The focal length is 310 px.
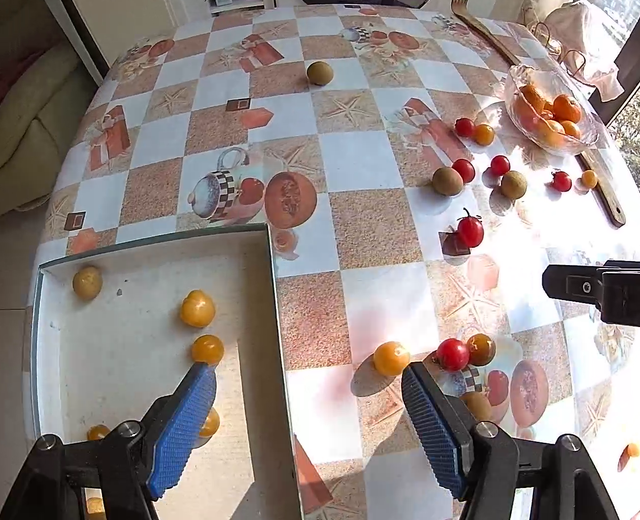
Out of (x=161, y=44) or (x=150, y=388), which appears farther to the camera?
(x=161, y=44)

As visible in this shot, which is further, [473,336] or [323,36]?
[323,36]

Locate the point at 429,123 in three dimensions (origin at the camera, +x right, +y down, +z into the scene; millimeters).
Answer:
(109, -137, 277)

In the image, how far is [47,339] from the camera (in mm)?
183

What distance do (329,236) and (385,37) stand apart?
0.316 meters

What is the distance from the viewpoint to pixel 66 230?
9.31 inches

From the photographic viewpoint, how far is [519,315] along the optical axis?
20.9 centimetres

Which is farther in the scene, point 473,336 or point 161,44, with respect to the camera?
point 161,44

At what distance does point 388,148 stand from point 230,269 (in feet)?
0.562

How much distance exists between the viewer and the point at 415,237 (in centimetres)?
23.3

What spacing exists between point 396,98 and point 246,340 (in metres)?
0.273

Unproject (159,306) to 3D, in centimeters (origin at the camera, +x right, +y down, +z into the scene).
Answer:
(-12.0, 3.3, 21.1)

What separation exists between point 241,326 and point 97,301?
0.132m

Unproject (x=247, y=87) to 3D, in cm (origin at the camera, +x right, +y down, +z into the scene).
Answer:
(-7.7, -19.1, 30.1)

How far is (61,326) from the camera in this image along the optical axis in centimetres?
20.3

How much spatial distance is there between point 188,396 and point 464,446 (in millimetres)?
83

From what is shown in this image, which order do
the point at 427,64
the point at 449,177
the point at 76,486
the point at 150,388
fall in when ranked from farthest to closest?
1. the point at 427,64
2. the point at 449,177
3. the point at 150,388
4. the point at 76,486

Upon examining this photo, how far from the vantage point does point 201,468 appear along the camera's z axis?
16.8 cm

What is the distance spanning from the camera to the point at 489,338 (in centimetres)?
18.7

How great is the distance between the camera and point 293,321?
0.694 ft

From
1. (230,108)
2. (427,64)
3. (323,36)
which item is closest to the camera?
(230,108)

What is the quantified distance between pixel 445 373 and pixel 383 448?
67 millimetres

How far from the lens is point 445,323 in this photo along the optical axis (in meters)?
0.209
